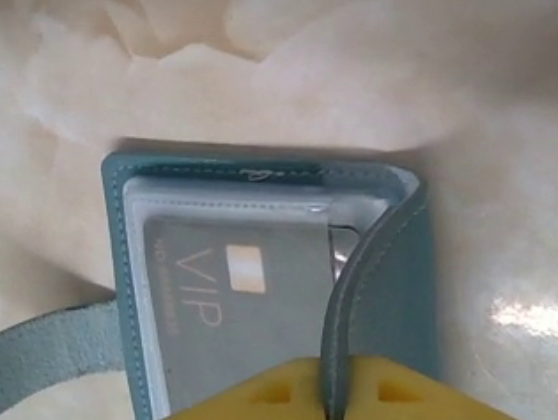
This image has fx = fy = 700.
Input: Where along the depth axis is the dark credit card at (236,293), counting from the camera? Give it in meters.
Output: 0.163m
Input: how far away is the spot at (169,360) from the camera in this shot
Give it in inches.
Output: 7.0in
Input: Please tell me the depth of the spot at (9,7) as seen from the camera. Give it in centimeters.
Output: 17.9cm
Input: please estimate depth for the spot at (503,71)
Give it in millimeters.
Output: 133mm
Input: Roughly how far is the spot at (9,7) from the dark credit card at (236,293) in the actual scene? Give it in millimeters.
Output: 93mm
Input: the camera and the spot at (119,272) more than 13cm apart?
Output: yes
